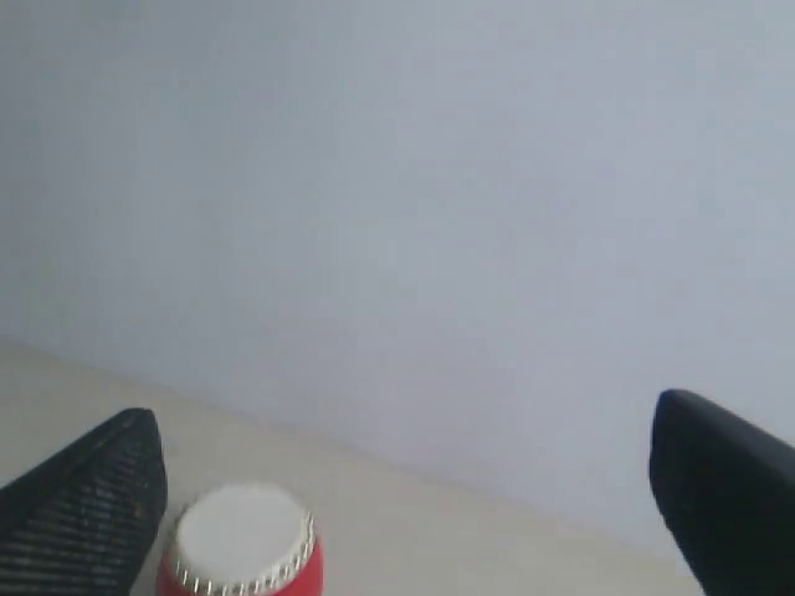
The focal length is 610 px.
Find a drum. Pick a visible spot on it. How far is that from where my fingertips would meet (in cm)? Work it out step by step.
Where the fingertips would meet: pixel (403, 444), depth: about 12.0 cm
Drum: pixel (244, 540), depth: about 50.9 cm
Forward = object depth - fingertip depth = 50.9 - 12.0 = 38.9 cm
Right of the fingertips: about -12.7 cm
Down from the fingertips: about 18.7 cm
Total distance = sqrt(forward^2 + right^2 + down^2) = sqrt(38.9^2 + (-12.7)^2 + 18.7^2) = 45.0 cm
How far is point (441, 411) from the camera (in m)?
0.732
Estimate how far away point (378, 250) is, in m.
0.693
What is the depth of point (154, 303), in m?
0.846
